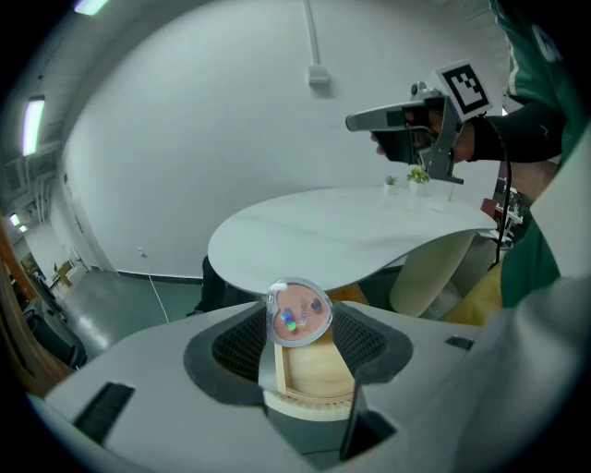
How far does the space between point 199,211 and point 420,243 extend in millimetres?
1075

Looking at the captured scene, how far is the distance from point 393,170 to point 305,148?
519mm

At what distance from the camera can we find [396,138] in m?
0.151

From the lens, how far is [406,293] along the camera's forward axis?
2.195ft

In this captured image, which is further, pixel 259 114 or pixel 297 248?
pixel 259 114

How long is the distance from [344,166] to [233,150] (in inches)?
23.30

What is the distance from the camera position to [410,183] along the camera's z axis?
0.569 metres

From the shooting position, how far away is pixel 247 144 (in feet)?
2.014

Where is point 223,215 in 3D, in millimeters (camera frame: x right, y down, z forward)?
(-469, -117, 811)

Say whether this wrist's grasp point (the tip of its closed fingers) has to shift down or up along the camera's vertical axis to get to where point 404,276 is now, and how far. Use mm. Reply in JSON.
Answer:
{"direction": "down", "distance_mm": 197}

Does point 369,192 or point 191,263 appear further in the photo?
point 191,263

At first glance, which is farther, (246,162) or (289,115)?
(246,162)

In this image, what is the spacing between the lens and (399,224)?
0.335 metres

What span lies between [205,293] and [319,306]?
1.051 meters

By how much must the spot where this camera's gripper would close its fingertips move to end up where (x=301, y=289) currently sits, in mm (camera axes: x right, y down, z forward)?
(-5, -12, -9)

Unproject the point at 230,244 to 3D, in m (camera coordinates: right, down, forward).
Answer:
(-0.170, 0.025, 0.331)

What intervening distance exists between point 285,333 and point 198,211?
973 millimetres

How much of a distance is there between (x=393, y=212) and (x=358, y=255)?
11.04 inches

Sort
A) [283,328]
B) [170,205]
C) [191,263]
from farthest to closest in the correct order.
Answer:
[191,263]
[170,205]
[283,328]

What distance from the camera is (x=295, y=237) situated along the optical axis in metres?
0.330

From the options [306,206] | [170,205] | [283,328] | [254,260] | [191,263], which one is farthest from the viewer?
[191,263]

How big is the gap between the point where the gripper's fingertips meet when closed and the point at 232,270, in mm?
192

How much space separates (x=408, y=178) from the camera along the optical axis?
22.70 inches

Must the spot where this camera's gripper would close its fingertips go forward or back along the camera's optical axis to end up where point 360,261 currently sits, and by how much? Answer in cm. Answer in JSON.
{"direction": "forward", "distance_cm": 12.4}

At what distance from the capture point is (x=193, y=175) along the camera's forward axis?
67.3cm

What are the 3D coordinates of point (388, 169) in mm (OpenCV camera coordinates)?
(512, -368, 667)

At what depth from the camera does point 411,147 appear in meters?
0.145
